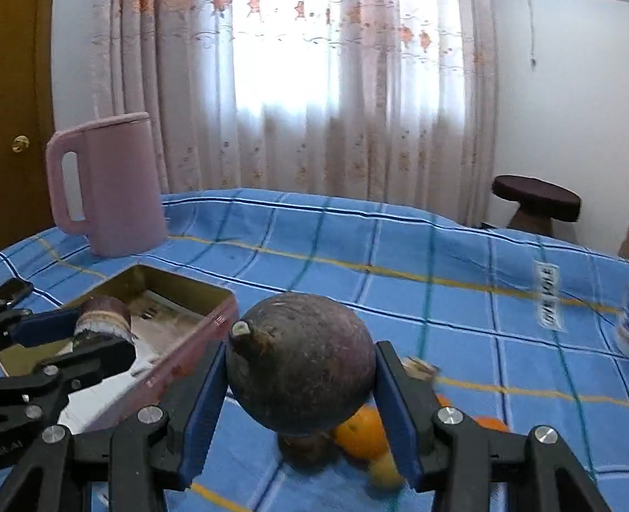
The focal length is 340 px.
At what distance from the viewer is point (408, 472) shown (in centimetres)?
6.7

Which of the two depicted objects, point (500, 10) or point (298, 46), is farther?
point (500, 10)

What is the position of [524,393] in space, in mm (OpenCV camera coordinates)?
(177, 113, 229)

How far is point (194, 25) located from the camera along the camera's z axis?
917 millimetres

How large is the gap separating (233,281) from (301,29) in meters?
1.193

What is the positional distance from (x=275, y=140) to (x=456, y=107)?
49.03 inches

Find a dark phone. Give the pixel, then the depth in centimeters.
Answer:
(7, 292), 33.7 centimeters

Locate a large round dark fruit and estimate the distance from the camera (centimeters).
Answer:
[302,375], 9.0 centimeters

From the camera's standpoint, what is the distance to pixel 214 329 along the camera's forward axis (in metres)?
0.266

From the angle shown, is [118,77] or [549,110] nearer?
[118,77]

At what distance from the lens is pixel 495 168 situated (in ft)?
7.302

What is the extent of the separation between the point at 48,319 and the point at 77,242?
43.8cm

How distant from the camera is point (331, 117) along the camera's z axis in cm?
140.2

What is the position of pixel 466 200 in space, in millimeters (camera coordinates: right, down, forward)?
(1059, -385, 2185)

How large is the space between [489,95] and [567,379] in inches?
90.83

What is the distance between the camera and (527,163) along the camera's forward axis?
2040 mm

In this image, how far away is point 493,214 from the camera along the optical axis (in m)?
2.281

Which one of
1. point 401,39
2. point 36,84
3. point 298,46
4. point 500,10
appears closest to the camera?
point 36,84

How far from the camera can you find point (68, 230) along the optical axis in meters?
0.421
